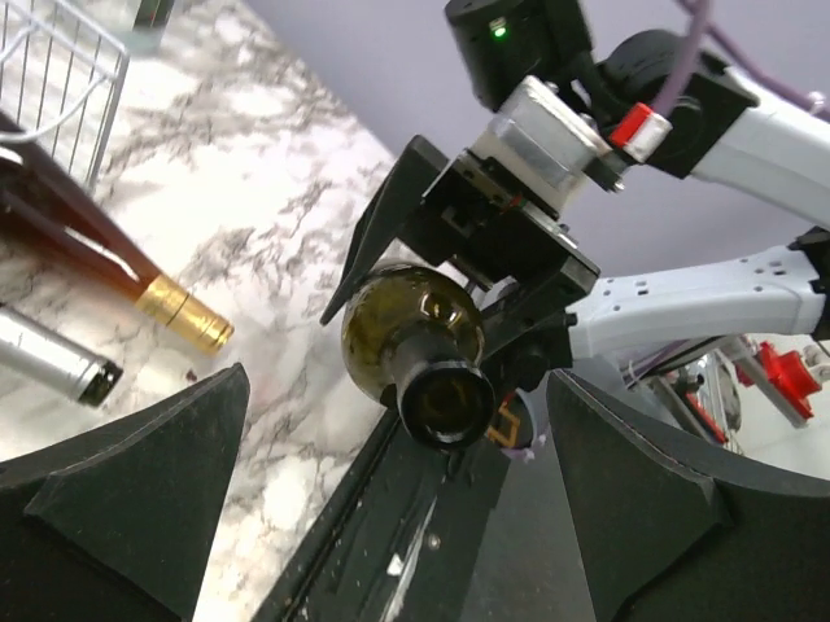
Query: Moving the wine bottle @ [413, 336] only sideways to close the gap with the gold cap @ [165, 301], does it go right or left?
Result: left
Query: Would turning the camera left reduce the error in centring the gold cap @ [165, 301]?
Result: yes
